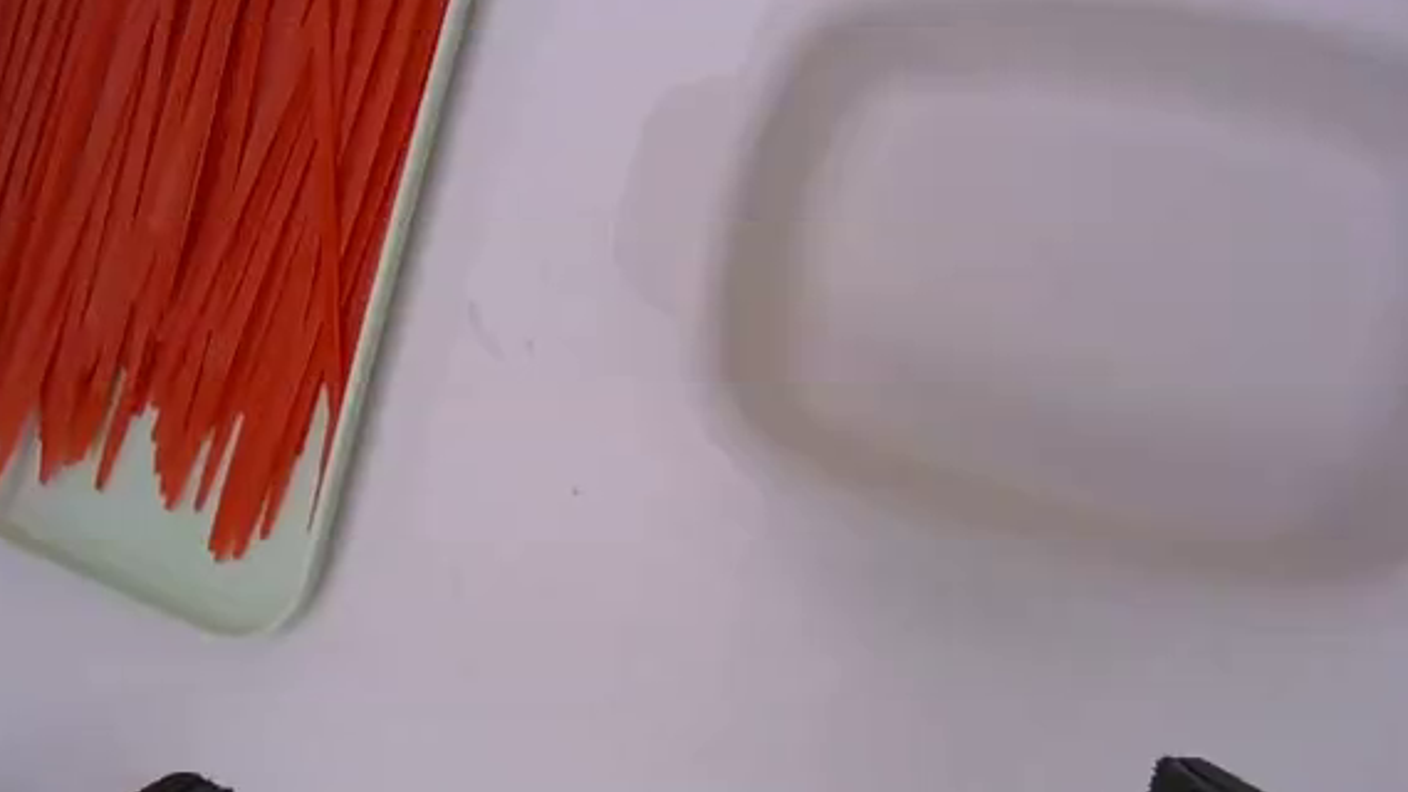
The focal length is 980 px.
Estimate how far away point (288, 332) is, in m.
0.329
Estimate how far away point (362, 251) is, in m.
0.319
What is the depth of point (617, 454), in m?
0.304
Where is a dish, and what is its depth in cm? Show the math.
Pixel: (1072, 271)
Endpoints: (1072, 534), (1134, 3)
Apparent size = √((1134 − 1072)² + (534 − 3)²) = 535 px
Real size ≈ 14.5 cm
Distance = focal length × real size / apparent size = 980 × 14.5 / 535 = 26.6 cm
